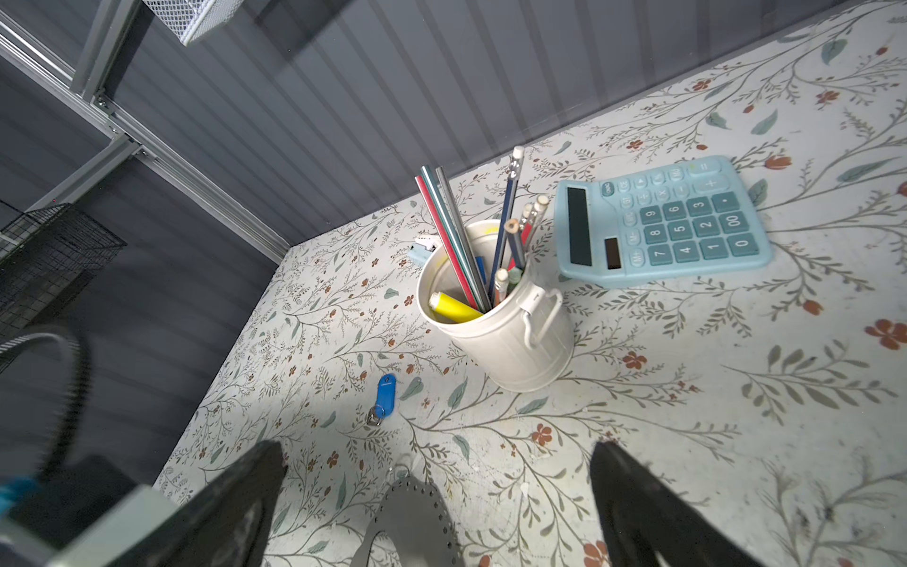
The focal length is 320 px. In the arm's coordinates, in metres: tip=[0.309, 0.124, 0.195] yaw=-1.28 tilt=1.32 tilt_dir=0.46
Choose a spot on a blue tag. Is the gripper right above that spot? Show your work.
Blue tag: pixel (385, 392)
Spot straight below the gripper: (588, 545)
Gap right in the picture ≈ -0.181 m
Gap up in the picture ≈ 0.146 m
Picture right, in the arm's axes = (cos(yaw), sin(yaw)) = (cos(-1.28), sin(-1.28)) = (0.287, -0.958)
Picture up, in the arm's axes = (-sin(yaw), cos(yaw)) = (0.958, 0.287)
Move = gap right × picture right + gap up × picture up = -0.181 × (0.287, -0.958) + 0.146 × (0.958, 0.287) = (0.088, 0.215) m
Target = tip + move = (0.309, 0.124) + (0.088, 0.215) = (0.397, 0.339) m
Distance to move = √(0.088² + 0.215²) = 0.232 m
Lined up (within 0.02 m)? 0.232 ≥ 0.02, so no
